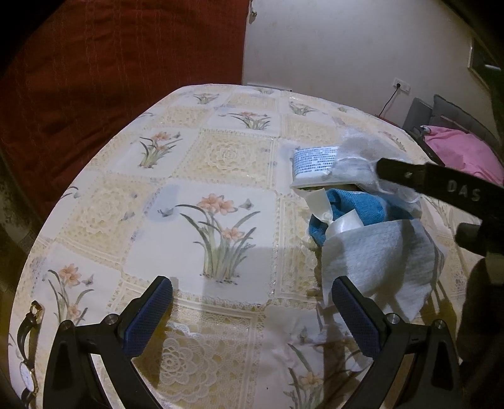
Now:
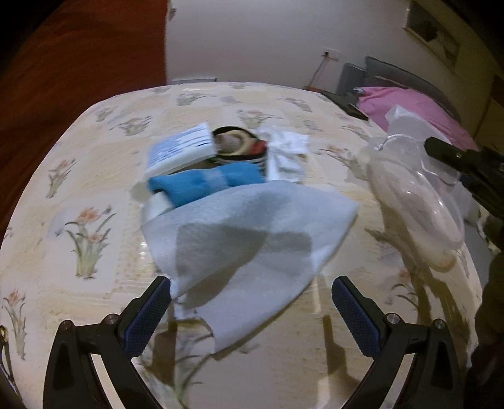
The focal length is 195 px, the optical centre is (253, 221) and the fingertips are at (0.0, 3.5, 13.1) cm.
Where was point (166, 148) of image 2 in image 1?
[319, 159]
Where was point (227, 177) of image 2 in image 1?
[392, 208]
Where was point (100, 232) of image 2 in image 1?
[240, 228]
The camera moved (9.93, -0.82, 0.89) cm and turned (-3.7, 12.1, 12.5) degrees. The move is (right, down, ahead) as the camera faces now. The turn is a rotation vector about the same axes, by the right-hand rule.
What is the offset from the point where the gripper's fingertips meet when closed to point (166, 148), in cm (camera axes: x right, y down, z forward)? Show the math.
Match in image 1: (319, 159)
Lens distortion: too large to triangulate
Depth: about 17.3 cm
Right of the camera: about -8.7 cm
Down from the camera: about -7.5 cm
Offset = (right, down, depth) - fingertips = (-8.7, -7.5, 17.3) - (0.0, 3.5, 13.1) = (-8.7, -11.0, 4.2) cm
Would closing now pinch that exact spot? no
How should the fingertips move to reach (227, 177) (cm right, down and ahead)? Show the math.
Match in image 1: (392, 208)
Lens distortion: too large to triangulate
Depth: about 14.0 cm
Right of the camera = (x - centre x) * depth / focal length = (227 - 253) * 14.0 / 195 = -1.9 cm
Down from the camera = (y - centre y) * depth / focal length = (177 - 221) * 14.0 / 195 = -3.2 cm
Offset = (right, down, depth) - fingertips = (-1.9, -3.2, 14.0) - (0.0, 3.5, 13.1) = (-1.9, -6.7, 0.9) cm
Would closing now pinch that exact spot? no
